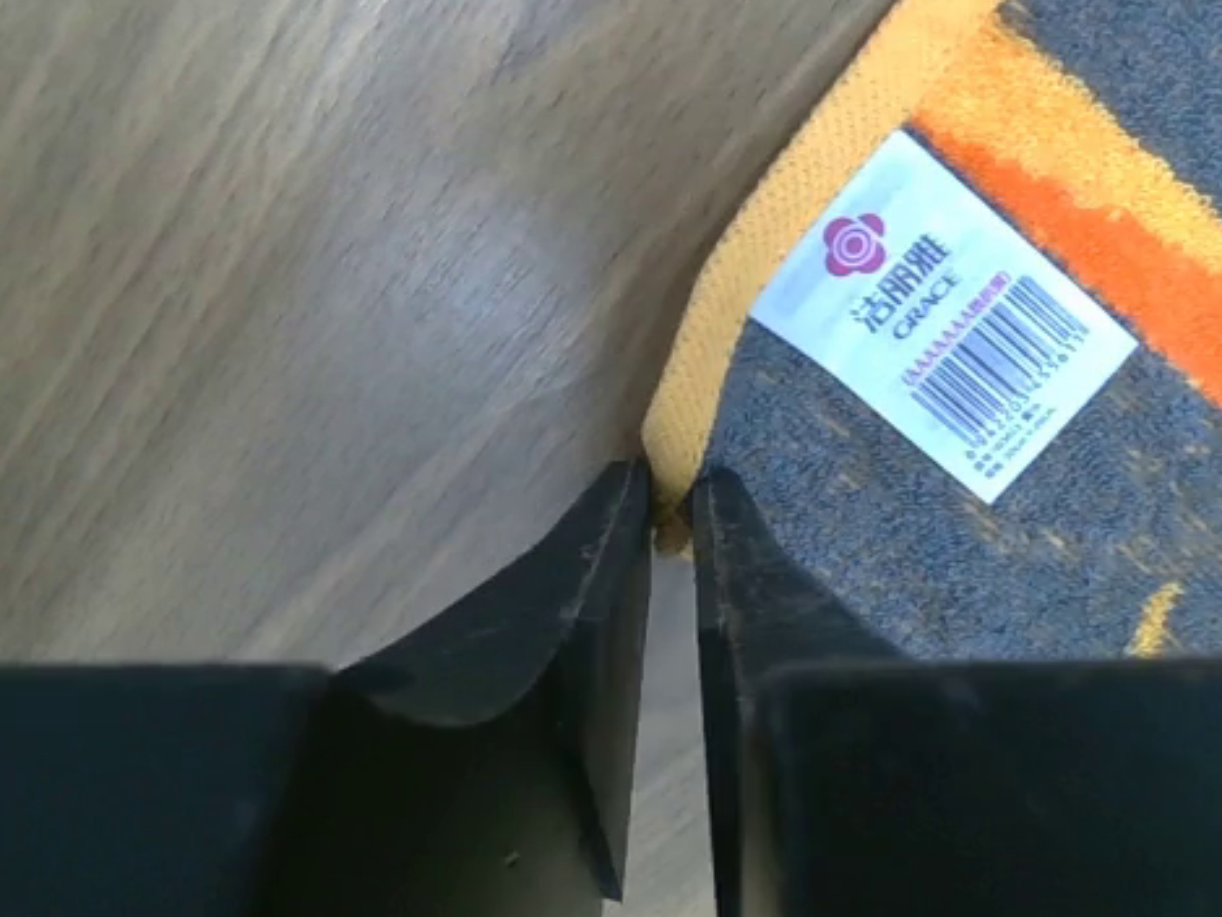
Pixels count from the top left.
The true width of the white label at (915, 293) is 1.2 inches.
